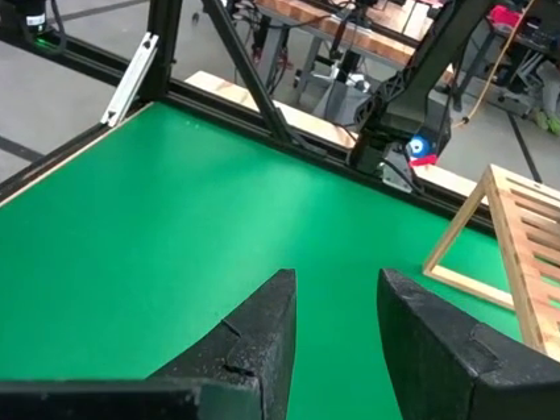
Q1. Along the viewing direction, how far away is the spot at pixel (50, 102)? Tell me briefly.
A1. Depth: 231.7 centimeters.

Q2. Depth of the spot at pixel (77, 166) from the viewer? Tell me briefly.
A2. The spot at pixel (77, 166) sits about 53.7 centimeters away.

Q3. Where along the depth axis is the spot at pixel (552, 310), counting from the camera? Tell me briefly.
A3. Roughly 29.0 centimeters.

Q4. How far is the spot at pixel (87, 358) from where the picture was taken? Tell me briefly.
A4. 35.1 centimeters.

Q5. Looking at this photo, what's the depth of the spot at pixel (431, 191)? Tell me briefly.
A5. I'd estimate 72.2 centimeters.

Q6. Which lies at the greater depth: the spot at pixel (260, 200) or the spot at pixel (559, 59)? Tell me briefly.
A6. It's the spot at pixel (559, 59).

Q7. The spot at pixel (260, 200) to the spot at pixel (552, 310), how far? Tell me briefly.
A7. I get 37.7 centimeters.

